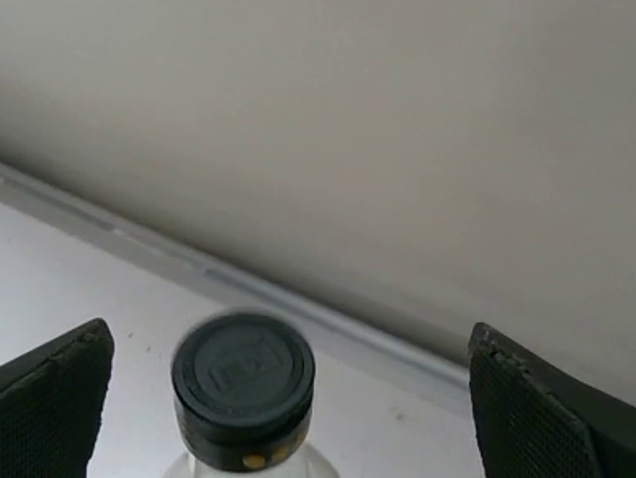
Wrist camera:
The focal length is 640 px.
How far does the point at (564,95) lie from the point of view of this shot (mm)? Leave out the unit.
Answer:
333
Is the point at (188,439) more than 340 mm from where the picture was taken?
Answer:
nope
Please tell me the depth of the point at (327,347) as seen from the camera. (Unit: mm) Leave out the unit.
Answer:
456
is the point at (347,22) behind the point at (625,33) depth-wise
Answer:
yep
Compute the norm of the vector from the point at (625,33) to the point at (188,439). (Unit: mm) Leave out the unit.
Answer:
279
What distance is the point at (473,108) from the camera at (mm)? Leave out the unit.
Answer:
359
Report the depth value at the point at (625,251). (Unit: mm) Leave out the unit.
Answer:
366
